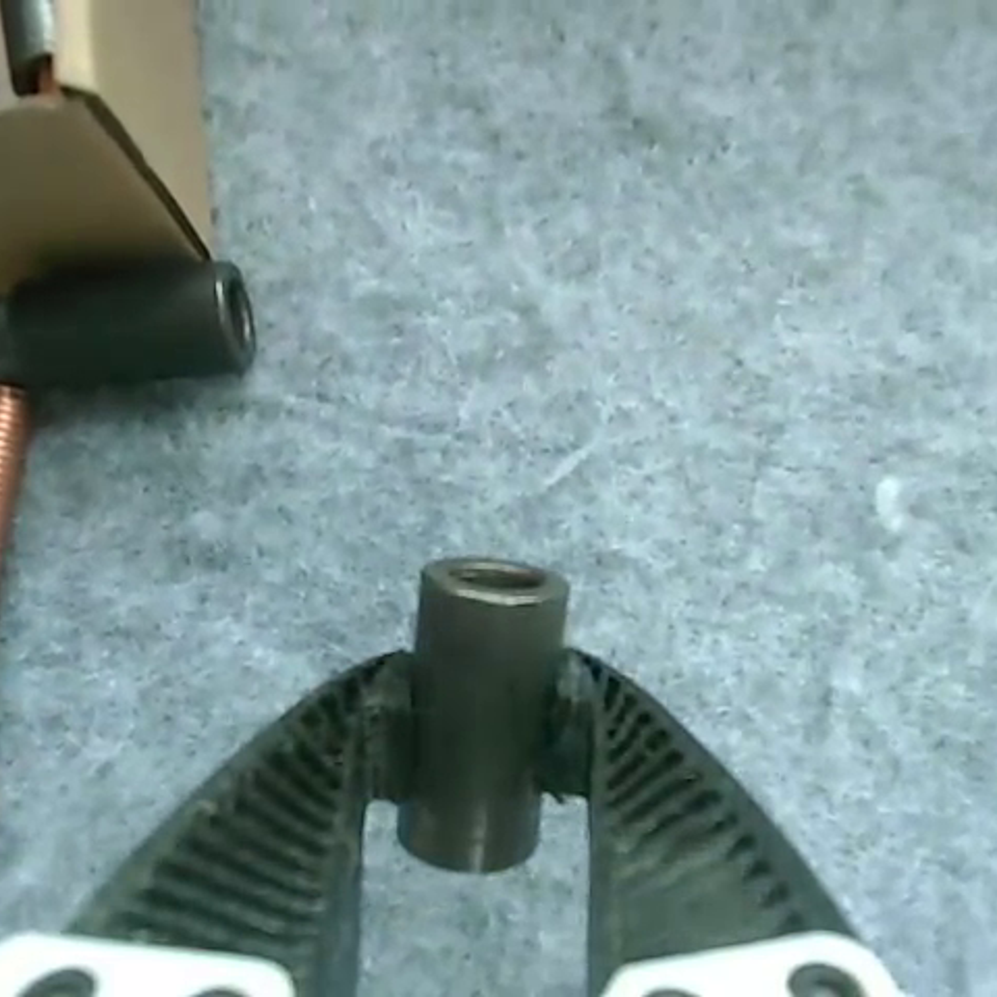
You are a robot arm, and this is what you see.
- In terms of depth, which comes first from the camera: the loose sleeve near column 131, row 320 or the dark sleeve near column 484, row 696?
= dark sleeve
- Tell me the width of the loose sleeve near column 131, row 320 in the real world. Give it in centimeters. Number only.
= 2.0
